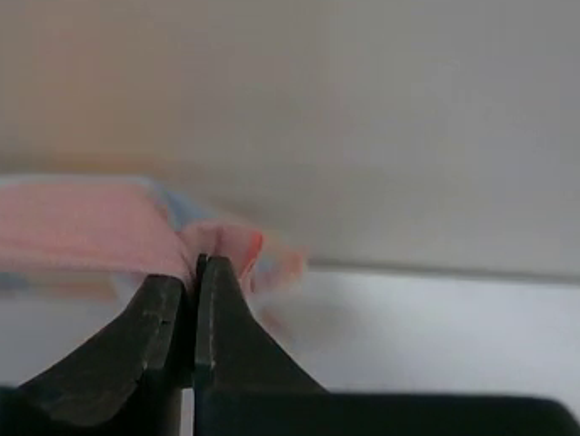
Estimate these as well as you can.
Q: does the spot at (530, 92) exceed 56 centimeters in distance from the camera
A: No.
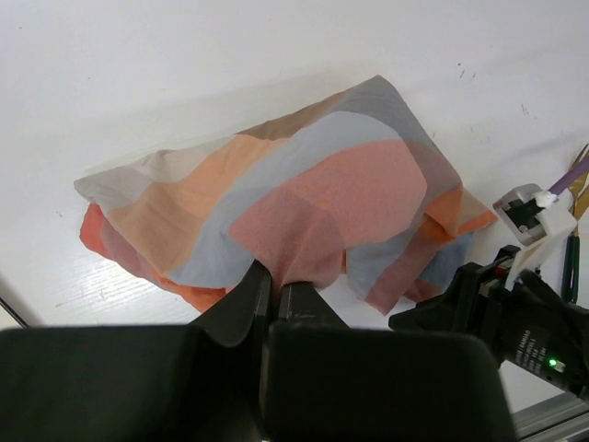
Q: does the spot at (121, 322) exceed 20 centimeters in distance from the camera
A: Yes.
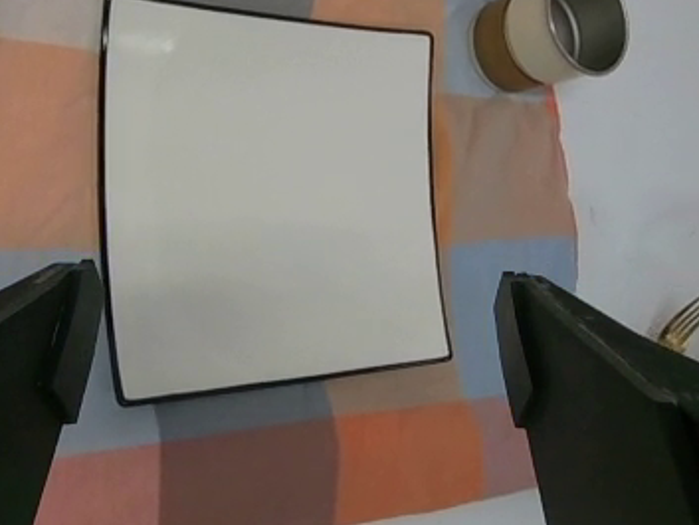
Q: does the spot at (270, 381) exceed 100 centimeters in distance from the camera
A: No.
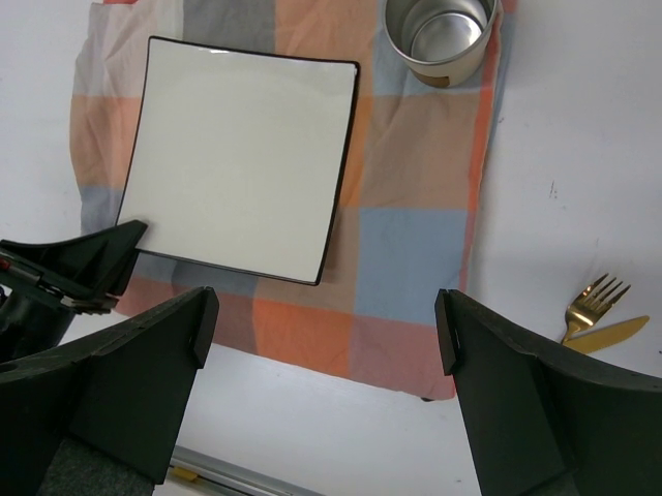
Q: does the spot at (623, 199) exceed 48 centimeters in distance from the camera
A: No.
